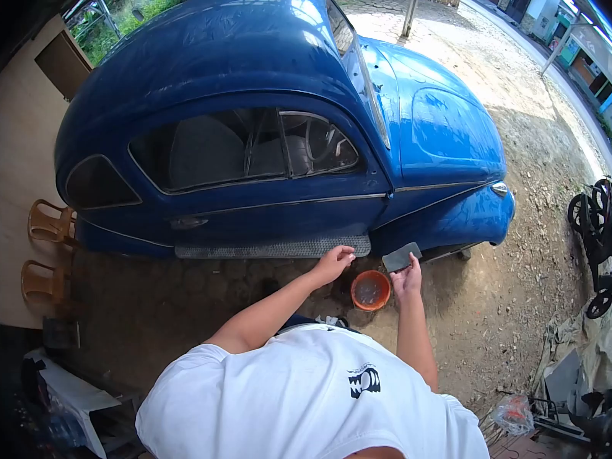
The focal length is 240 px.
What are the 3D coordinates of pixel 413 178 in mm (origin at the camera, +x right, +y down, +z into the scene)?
(413, -203, 829)

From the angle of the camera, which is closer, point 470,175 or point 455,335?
point 470,175

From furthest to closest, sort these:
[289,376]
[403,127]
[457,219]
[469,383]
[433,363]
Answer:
[469,383] → [457,219] → [403,127] → [433,363] → [289,376]

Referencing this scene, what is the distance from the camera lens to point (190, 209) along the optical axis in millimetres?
865

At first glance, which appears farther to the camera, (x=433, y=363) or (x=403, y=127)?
(x=403, y=127)

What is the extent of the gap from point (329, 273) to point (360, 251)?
880 mm

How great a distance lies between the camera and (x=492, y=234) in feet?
3.22

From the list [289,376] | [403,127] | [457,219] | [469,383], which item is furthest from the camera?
[469,383]

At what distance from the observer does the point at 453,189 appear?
920mm

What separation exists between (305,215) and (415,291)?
764 mm

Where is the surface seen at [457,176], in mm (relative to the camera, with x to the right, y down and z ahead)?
(663, -241, 862)

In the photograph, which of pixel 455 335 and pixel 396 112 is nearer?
pixel 396 112

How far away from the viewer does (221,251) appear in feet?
4.58

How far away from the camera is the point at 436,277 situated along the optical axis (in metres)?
1.48

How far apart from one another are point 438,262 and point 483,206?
0.69m

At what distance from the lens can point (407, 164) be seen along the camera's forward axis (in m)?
0.79

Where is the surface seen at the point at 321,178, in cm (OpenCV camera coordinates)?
(5.1, -17.4, 79.2)

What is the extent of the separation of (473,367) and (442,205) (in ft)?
4.45

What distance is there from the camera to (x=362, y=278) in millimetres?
1382

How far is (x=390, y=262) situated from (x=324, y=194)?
332 millimetres

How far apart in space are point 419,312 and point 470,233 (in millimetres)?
747

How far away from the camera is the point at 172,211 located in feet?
2.78

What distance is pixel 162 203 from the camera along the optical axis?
80.0cm
